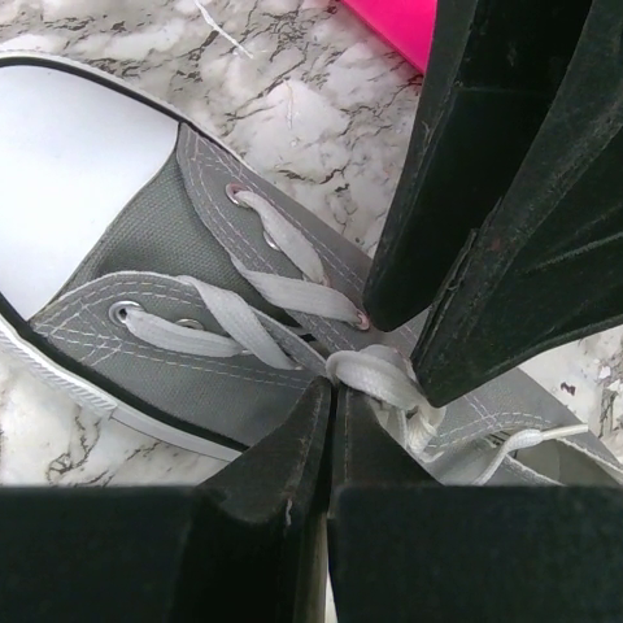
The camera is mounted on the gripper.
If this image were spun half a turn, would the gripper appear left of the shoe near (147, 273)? yes
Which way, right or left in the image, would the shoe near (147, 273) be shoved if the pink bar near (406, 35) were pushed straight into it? left
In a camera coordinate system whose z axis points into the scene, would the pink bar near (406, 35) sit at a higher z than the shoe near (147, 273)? yes
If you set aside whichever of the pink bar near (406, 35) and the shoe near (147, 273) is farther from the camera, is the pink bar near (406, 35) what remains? no
